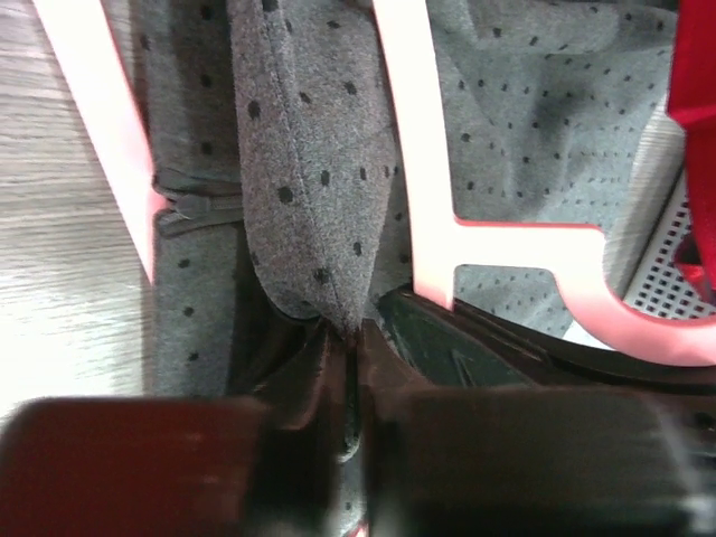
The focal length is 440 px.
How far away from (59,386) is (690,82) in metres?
0.284

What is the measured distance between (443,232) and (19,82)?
0.140 meters

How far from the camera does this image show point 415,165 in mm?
158

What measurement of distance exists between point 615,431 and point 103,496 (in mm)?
37

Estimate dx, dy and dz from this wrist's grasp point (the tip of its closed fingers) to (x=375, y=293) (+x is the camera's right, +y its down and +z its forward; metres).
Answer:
(0.010, -0.008, 0.041)

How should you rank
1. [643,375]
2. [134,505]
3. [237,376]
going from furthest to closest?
[237,376], [643,375], [134,505]

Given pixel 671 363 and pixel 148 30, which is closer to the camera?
pixel 148 30

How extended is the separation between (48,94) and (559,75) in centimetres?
26.4

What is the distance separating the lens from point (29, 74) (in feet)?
0.397

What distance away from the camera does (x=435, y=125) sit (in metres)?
0.152

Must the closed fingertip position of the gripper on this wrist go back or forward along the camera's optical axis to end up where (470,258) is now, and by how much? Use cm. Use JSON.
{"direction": "forward", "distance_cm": 1.9}

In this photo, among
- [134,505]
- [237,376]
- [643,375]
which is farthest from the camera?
[237,376]

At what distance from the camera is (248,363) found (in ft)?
0.589

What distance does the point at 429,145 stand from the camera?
0.155 meters

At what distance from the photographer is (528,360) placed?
16.0cm

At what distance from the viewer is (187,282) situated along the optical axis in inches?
6.15

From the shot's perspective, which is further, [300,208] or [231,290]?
[231,290]

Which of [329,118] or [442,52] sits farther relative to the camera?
[442,52]

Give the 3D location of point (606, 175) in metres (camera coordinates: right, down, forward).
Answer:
(0.191, -0.074, 0.335)

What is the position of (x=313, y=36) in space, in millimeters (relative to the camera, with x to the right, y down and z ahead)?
(-14, -70, 130)

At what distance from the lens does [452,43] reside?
0.192 metres

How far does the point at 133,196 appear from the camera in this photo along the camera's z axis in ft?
0.478

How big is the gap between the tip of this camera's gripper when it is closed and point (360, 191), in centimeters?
4.5

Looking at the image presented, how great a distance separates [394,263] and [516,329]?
0.058 m

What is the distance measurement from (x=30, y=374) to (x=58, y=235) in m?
0.051

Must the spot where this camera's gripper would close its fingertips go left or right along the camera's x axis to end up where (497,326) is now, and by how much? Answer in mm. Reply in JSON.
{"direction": "right", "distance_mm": 60}

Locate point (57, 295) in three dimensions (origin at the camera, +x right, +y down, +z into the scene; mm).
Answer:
(-102, 8, 146)
